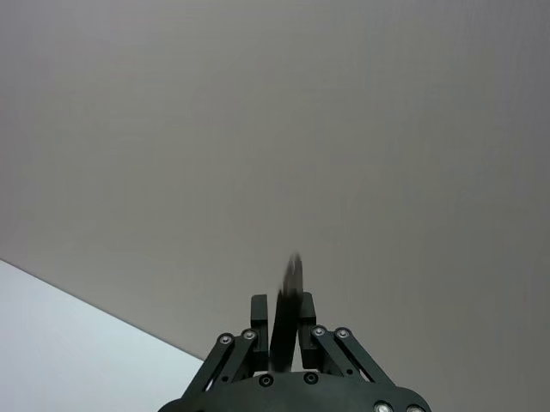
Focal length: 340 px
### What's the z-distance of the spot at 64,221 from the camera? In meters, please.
~0.530m

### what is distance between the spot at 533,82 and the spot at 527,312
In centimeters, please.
~15.6cm

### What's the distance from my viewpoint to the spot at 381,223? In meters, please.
~0.276m

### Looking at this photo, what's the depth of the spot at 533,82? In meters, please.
~0.205m

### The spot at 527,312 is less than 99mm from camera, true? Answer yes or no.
no

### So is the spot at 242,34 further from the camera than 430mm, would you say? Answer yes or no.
no

